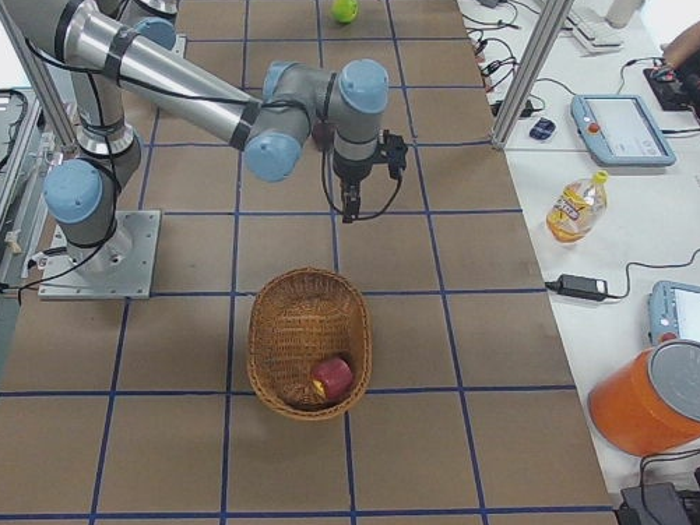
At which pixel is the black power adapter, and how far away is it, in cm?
(591, 288), 124.3 cm
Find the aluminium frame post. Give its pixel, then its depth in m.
(523, 94), 1.255 m
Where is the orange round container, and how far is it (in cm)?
(667, 397), 91.6 cm
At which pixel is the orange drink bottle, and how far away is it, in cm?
(580, 204), 124.1 cm
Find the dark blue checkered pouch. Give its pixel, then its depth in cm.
(542, 129), 152.1 cm
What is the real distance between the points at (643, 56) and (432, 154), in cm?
97.7
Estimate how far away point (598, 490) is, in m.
0.96
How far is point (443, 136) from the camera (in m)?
1.44
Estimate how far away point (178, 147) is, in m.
1.41
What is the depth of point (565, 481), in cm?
96.9
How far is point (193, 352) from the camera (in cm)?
111.0
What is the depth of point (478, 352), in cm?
110.3
